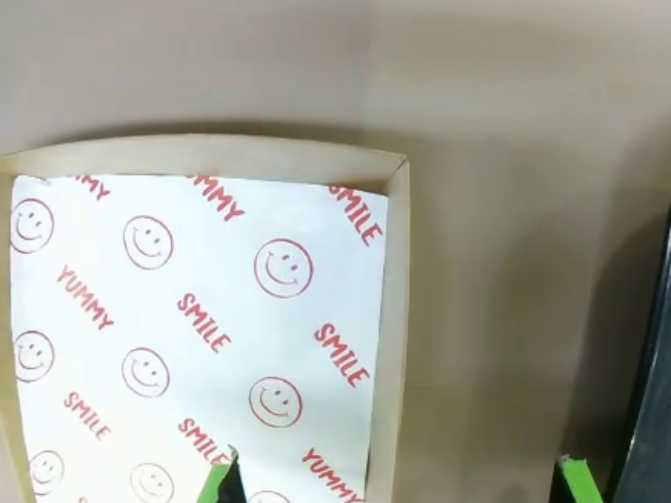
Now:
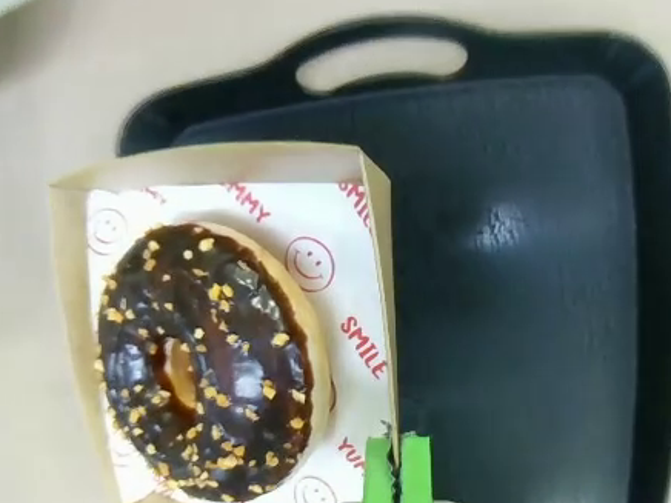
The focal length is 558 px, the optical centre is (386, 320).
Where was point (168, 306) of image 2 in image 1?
moved
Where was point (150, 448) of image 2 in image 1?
moved
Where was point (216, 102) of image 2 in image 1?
out of view
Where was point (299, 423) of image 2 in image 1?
moved
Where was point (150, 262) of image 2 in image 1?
moved
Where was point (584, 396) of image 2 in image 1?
out of view
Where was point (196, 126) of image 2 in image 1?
out of view
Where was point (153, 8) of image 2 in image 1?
out of view
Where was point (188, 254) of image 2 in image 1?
moved
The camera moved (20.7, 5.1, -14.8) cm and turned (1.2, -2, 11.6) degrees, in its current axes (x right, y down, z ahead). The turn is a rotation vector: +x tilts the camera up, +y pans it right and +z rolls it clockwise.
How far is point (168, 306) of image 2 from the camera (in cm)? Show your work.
Same point in image 1: it moved, so can't triangulate
Depth ≈ 15.2 cm
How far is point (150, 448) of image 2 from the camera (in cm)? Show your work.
Same point in image 1: it moved, so can't triangulate
Depth ≈ 16.5 cm
